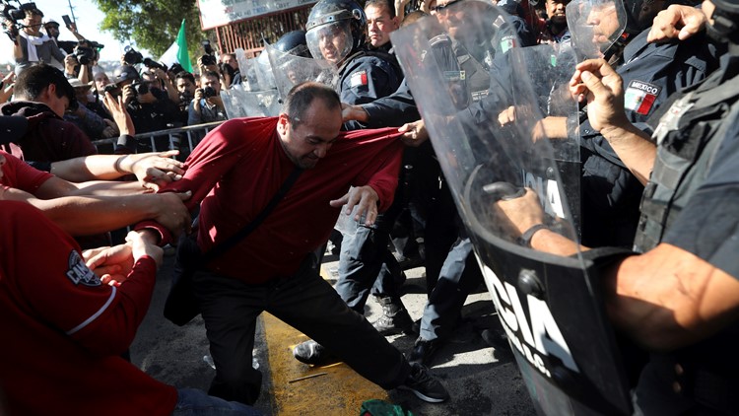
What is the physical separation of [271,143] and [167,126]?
197 inches

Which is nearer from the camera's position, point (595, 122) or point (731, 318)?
point (731, 318)

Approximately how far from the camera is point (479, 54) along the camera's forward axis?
4.23ft

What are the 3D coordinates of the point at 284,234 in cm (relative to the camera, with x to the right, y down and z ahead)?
(-42, 13, 251)

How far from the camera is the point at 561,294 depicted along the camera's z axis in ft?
3.08

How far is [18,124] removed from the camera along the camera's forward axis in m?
2.30

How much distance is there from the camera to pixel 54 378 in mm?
1366

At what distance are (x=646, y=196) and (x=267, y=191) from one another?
1700 millimetres

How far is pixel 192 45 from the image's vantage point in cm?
2644

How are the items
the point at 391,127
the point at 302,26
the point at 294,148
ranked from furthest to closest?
the point at 302,26, the point at 391,127, the point at 294,148

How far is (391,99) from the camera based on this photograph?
10.4ft

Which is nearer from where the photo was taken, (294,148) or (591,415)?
(591,415)

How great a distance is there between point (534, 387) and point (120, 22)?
2816 cm

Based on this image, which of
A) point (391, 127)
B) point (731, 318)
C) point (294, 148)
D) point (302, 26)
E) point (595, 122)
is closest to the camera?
point (731, 318)

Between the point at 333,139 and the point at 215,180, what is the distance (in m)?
0.59

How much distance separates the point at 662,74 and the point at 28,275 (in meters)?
2.58

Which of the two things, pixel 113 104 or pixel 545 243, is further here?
pixel 113 104

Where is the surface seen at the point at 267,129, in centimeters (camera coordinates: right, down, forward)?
(-52, -40, 257)

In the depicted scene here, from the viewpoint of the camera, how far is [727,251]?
82 centimetres

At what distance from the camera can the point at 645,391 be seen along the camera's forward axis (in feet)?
4.08

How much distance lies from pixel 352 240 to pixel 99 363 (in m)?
2.04

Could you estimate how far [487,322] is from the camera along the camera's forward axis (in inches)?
133

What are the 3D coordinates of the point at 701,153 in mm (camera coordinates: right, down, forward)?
(684, -113, 1041)
